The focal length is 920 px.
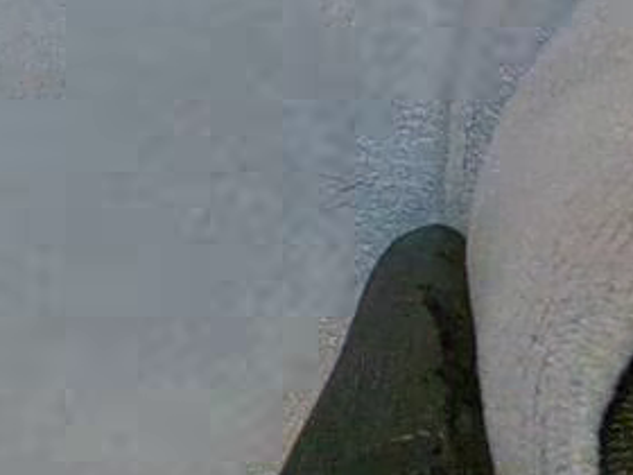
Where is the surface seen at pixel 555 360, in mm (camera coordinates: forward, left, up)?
(63, -17, -9)

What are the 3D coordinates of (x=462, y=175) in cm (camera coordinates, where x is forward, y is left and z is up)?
(9.7, -1.6, 0.7)

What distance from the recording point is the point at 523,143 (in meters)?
0.080

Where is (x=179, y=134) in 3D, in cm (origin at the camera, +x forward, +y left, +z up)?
(11.2, 1.6, 1.2)

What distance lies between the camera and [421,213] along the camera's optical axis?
0.326 ft

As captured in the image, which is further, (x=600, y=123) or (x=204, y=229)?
(x=204, y=229)

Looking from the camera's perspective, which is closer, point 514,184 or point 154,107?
point 514,184

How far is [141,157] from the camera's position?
0.368ft

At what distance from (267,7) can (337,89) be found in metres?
0.014

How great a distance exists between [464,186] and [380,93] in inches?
0.65

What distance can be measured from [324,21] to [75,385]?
50 millimetres

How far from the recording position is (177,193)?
109mm

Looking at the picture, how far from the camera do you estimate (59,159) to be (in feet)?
0.379

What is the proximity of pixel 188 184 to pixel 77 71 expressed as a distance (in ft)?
0.078

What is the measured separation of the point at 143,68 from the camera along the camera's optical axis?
116 mm

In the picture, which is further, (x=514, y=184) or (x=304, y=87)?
(x=304, y=87)

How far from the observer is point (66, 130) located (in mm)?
117

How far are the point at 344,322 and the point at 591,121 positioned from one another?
0.037 meters

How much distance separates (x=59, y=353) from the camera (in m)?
0.104

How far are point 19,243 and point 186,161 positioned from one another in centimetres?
2.2

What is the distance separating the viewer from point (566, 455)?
6.1cm
